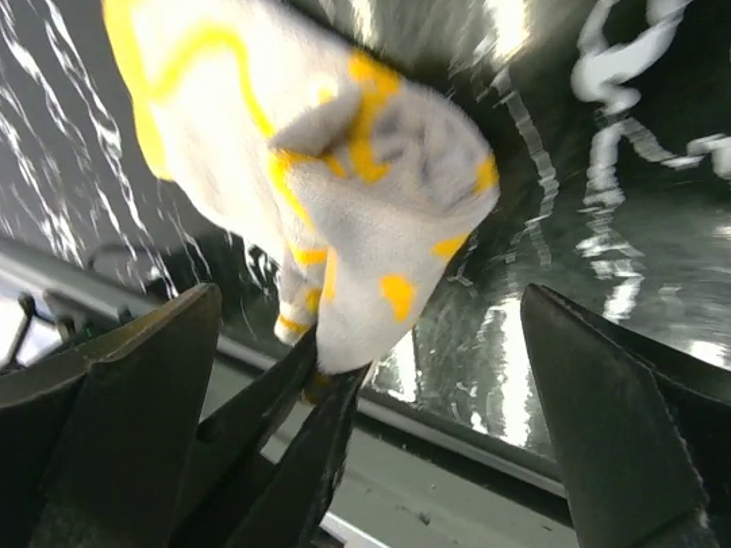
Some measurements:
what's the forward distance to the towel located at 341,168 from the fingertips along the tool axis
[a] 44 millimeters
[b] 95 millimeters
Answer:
a
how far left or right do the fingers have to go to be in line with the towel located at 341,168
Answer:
9 millimeters left
